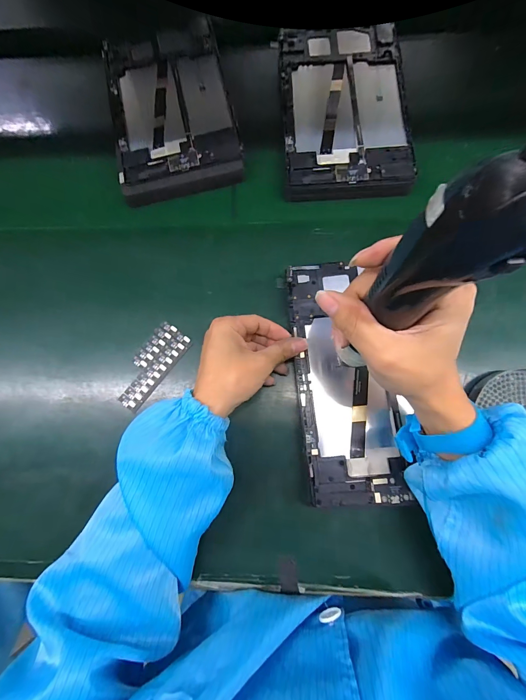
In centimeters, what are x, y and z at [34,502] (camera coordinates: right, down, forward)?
(-24.5, 16.5, 33.7)

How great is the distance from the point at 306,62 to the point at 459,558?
55.4cm

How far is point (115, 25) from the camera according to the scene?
0.900m

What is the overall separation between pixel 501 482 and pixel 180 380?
0.943 ft

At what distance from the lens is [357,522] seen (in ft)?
1.017

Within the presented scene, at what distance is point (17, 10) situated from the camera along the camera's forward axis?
0.760 m

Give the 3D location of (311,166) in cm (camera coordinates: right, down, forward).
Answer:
(5.6, -21.5, 36.5)

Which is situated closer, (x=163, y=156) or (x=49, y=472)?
(x=49, y=472)

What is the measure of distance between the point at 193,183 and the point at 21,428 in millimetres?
344

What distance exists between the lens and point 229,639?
0.233 meters

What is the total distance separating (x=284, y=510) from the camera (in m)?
0.321

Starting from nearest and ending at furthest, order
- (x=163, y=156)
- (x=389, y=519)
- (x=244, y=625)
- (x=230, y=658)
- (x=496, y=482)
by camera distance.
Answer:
(x=496, y=482), (x=230, y=658), (x=244, y=625), (x=389, y=519), (x=163, y=156)

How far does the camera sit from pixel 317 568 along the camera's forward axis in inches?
11.98

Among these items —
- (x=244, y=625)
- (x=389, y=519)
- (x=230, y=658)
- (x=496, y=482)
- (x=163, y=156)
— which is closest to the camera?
(x=496, y=482)

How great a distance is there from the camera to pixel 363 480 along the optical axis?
0.967ft

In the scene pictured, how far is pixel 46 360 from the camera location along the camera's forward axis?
355mm

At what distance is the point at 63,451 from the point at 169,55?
507mm

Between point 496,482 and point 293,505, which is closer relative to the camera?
point 496,482

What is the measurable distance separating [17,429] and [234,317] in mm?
276

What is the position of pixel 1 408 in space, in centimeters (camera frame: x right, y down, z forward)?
(-29.4, 6.6, 35.2)

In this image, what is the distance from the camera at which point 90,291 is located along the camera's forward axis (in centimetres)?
36.9

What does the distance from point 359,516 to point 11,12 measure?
128.5 centimetres

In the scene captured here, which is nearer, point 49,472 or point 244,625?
point 244,625
